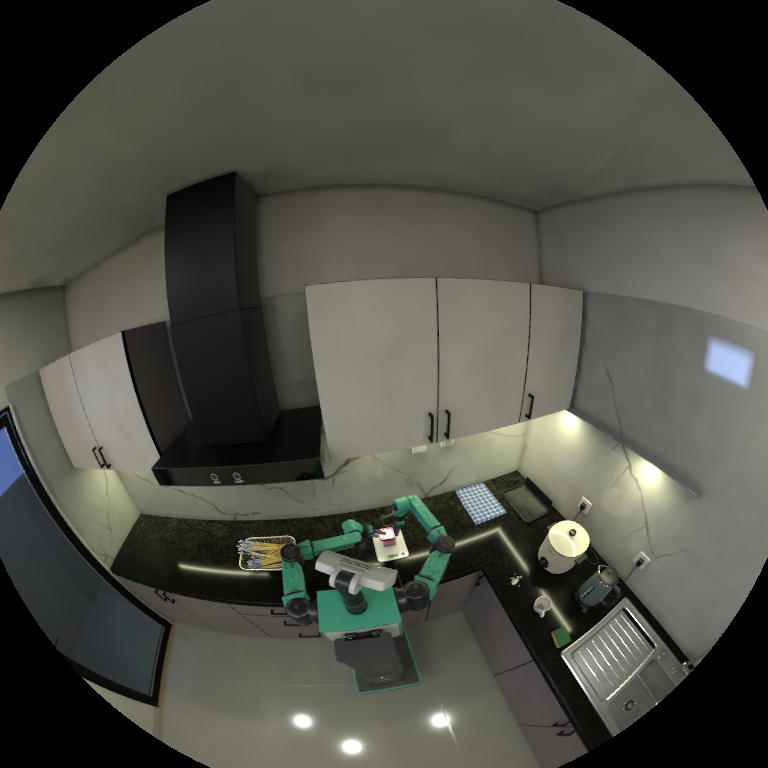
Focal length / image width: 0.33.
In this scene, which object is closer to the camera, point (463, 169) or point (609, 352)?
point (463, 169)

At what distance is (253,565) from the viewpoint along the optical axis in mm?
1031

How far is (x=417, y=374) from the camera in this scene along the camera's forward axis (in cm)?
90.4

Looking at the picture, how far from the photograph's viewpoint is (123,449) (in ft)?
2.384

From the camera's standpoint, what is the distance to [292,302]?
3.450ft

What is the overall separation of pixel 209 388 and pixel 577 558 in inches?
71.31

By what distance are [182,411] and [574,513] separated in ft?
7.606

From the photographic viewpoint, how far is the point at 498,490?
155.7 cm

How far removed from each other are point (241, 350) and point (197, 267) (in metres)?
0.359

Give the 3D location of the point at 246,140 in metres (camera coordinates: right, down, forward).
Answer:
(-0.406, -0.719, 0.419)

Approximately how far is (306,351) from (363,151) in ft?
2.910

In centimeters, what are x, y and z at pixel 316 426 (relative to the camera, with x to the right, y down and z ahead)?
(-28.2, 17.7, 102.5)

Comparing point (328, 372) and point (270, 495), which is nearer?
point (328, 372)

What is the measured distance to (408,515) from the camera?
145.3 cm

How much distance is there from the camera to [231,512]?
134.2 centimetres

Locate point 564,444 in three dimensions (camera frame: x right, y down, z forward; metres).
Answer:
(1.088, 0.365, 1.232)

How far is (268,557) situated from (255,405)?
93.8 cm

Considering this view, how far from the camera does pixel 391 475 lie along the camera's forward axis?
1.467m

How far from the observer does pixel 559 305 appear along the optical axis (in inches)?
37.03

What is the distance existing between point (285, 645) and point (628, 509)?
237.7 centimetres

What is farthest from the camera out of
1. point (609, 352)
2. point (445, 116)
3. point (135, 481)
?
point (135, 481)

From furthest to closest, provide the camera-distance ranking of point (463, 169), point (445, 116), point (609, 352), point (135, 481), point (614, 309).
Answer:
point (135, 481)
point (609, 352)
point (614, 309)
point (463, 169)
point (445, 116)

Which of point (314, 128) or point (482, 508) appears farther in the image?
point (482, 508)
